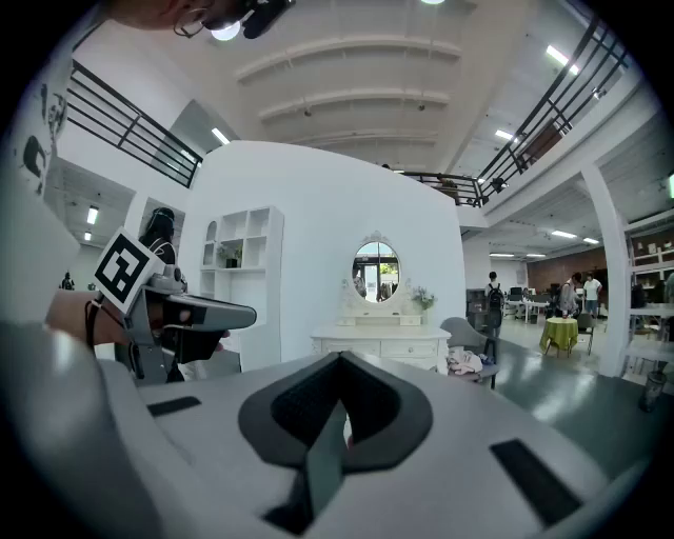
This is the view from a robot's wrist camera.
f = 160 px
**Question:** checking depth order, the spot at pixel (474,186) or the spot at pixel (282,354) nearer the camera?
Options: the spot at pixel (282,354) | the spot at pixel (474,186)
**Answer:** the spot at pixel (282,354)

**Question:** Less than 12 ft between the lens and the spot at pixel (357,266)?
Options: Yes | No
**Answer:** Yes

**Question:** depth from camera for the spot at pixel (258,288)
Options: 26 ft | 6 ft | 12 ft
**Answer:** 6 ft

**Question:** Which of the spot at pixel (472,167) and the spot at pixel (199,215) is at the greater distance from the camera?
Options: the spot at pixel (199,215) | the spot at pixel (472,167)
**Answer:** the spot at pixel (472,167)

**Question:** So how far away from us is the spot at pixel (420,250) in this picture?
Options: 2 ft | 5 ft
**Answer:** 5 ft

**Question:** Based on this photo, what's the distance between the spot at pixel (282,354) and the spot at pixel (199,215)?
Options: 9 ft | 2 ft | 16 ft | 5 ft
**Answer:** 9 ft

